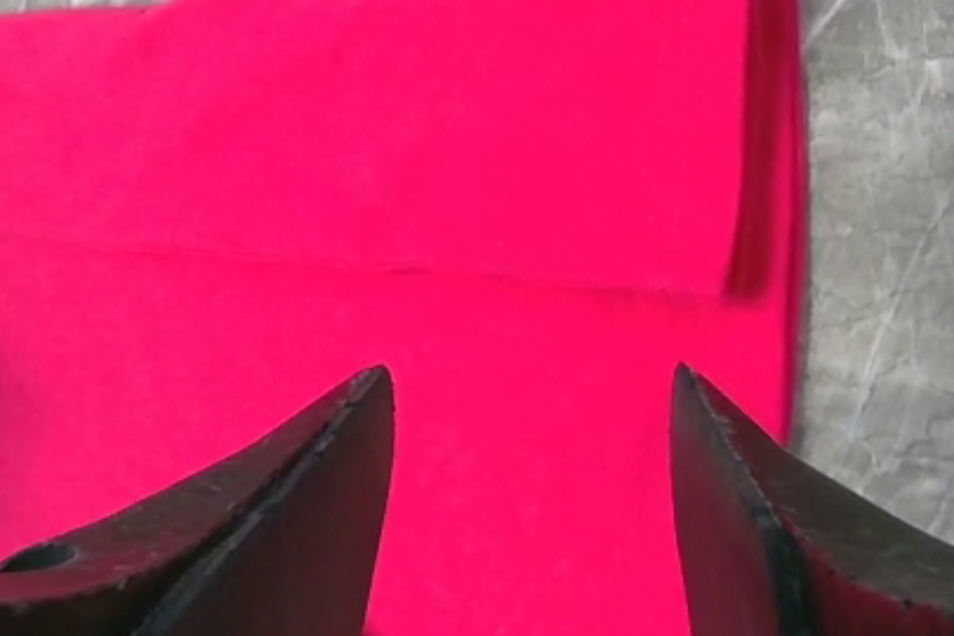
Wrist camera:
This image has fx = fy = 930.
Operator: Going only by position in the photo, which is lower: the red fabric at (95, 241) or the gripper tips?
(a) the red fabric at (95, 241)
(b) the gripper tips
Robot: (b)
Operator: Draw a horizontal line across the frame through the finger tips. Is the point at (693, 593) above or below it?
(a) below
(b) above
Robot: (a)
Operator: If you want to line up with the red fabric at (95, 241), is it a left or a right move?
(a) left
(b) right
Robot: (a)
